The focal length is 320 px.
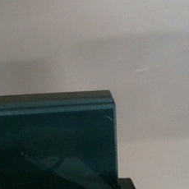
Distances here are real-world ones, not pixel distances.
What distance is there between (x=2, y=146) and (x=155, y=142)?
0.533ft

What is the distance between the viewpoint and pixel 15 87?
8.98 inches

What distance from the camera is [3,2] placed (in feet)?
0.651

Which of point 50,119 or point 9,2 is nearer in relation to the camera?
point 50,119

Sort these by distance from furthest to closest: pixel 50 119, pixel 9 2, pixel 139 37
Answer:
pixel 139 37 → pixel 9 2 → pixel 50 119

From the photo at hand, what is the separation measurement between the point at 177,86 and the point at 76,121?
135 millimetres

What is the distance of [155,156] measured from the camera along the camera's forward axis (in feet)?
0.884

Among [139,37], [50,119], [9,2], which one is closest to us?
[50,119]

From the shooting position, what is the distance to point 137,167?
0.273 m

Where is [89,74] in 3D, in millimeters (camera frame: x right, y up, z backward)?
(-4, 15, -229)

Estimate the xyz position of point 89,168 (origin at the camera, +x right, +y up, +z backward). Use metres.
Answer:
(-0.002, -0.030, -0.131)

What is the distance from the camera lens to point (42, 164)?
0.421 feet

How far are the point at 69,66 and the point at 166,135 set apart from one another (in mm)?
97

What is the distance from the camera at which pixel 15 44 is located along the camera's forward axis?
0.213 metres

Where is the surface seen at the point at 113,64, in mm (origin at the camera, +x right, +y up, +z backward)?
(13, 21, -228)

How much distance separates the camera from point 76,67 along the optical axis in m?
0.225

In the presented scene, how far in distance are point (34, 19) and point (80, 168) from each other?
11.5cm

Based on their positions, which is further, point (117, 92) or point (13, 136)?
point (117, 92)

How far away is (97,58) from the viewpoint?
22.4cm

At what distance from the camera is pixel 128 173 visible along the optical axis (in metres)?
0.275

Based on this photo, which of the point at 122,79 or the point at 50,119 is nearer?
the point at 50,119

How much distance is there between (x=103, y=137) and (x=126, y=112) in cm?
12.1
